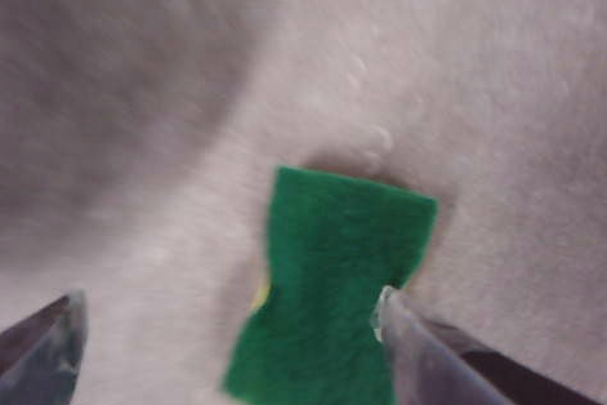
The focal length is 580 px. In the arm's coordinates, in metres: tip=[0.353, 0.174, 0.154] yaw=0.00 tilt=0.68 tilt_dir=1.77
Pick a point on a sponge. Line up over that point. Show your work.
Sponge: at (331, 301)
Going straight down, the gripper lands at: (272, 333)
Error right in the image ~ 0.024 m
Error up in the image ~ 0.013 m
Image right, in the arm's axes = (cos(yaw), sin(yaw)) = (cos(0.00), sin(0.00)) = (1.000, 0.000)
Image up, in the arm's axes = (-sin(yaw), cos(yaw)) = (0.000, 1.000)
Move = error right * image right + error up * image up = 0.024 * (1.000, 0.000) + 0.013 * (0.000, 1.000) = (0.024, 0.013) m
New position = tip + move = (0.353, 0.174) + (0.024, 0.013) = (0.377, 0.187) m
Distance to move = sqrt(0.024**2 + 0.013**2) = 0.027 m
Lined up to begin with (within 0.02 m)? 0.027 >= 0.02, so no
